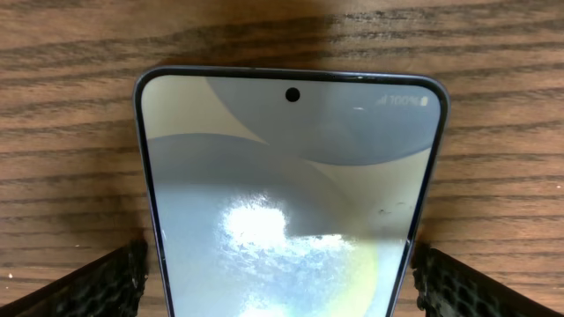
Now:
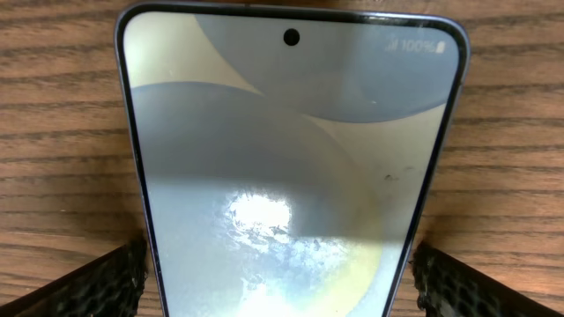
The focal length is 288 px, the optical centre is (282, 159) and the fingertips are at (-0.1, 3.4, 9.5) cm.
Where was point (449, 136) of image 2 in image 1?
[437, 171]
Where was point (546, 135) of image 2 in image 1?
[522, 168]
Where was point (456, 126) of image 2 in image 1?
[442, 162]
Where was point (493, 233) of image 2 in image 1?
[480, 255]
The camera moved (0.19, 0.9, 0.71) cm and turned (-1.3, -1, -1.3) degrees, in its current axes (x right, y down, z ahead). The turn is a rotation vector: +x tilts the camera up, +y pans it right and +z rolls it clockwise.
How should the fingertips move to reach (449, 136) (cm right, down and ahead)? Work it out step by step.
In image 1: (437, 171)
Lens distortion: small
Corrected for the turn = (437, 171) rotated by (1.3, 1, 1.3) degrees = (443, 168)
Shift in y = 168 - 136 = 32 px
Pixels from centre = 168 - 159 = 9 px
Depth = (focal length * move down - pixels from centre * move ahead) / shift = (288 * 0.9 - 9 * 0.71) / 32 = (259.2 - 6.39) / 32 = 252.81 / 32 = 7.9 cm
Right of the camera = (x - centre x) * depth / focal length = (449 - 282) * 7.9 / 288 = 4.6 cm
Down from the camera = (y - centre y) * depth / focal length = (136 - 159) * 7.9 / 288 = -0.6 cm
From the fingertips = (right, down, depth) - fingertips = (4.6, -0.6, 7.9) - (-0.1, 3.4, 9.5) = (4.7, -4.0, -1.6) cm
Would the fingertips close on that exact spot? no
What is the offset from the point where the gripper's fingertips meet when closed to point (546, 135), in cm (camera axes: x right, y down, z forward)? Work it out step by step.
In image 1: (522, 168)
Lens distortion: small
Corrected for the turn = (522, 168) rotated by (1.3, 1, 1.3) degrees = (530, 167)
Shift in y = 167 - 135 = 32 px
Pixels from centre = 167 - 159 = 8 px
Depth = (focal length * move down - pixels from centre * move ahead) / shift = (288 * 0.9 - 8 * 0.71) / 32 = (259.2 - 5.68) / 32 = 253.52 / 32 = 7.9 cm
Right of the camera ≈ 7.4 cm
Down from the camera ≈ -0.7 cm
From the fingertips = (right, down, depth) - fingertips = (7.4, -0.7, 7.9) - (-0.1, 3.4, 9.5) = (7.5, -4.1, -1.6) cm
Would the fingertips close on that exact spot? no
